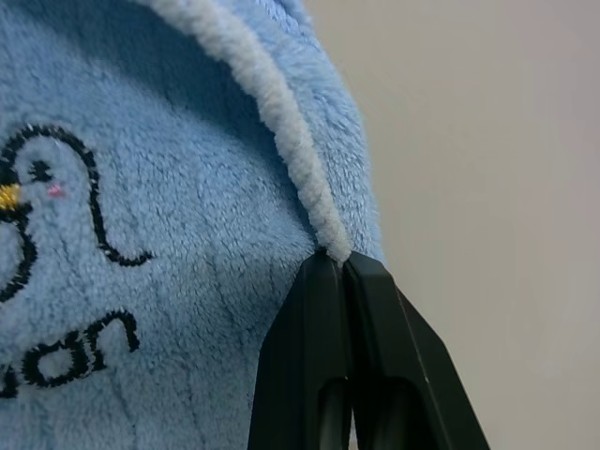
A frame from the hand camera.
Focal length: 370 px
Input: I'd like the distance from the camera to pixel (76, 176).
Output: ~8.0cm
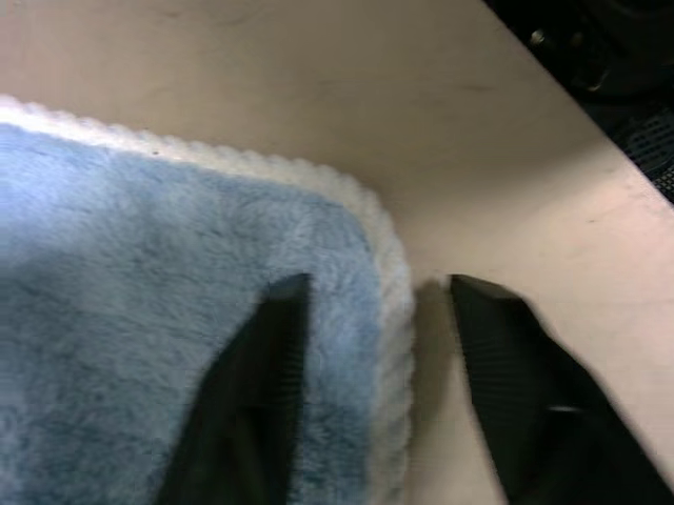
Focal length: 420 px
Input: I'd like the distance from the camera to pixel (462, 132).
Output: ~10.9cm
